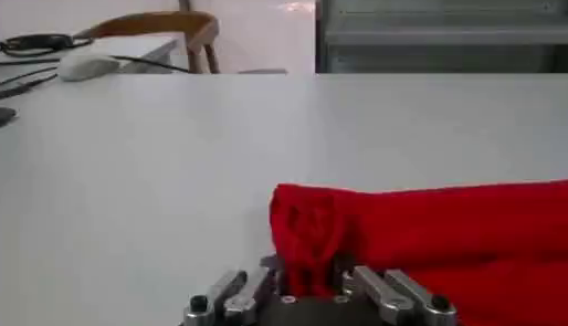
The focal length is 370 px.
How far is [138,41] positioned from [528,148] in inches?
33.57

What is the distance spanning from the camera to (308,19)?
5.720 feet

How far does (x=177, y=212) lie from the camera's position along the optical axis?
0.925ft

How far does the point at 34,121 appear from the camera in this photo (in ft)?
1.547

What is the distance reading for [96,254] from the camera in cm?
24.5

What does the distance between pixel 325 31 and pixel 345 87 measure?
801 millimetres

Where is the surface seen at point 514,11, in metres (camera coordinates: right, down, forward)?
(0.822, -0.539, 1.301)

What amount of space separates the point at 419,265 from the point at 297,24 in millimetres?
1715

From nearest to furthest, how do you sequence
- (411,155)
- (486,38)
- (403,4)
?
1. (411,155)
2. (486,38)
3. (403,4)

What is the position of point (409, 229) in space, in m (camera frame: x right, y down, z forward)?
(0.082, 0.043, 0.235)

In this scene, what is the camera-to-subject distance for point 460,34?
125.0cm

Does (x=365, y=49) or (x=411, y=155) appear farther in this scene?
(x=365, y=49)

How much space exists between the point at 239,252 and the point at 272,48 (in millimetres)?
1737

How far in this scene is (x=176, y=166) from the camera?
0.345 meters

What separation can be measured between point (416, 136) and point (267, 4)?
1586 mm

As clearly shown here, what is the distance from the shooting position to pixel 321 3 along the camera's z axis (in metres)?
1.103

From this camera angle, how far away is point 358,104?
45.1 cm

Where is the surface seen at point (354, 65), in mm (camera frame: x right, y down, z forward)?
(307, -424, 1605)

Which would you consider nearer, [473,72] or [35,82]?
[35,82]

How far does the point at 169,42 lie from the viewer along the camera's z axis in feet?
2.946

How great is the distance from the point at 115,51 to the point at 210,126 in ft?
1.694

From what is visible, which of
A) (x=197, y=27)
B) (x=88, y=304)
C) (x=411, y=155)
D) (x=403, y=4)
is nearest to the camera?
(x=88, y=304)
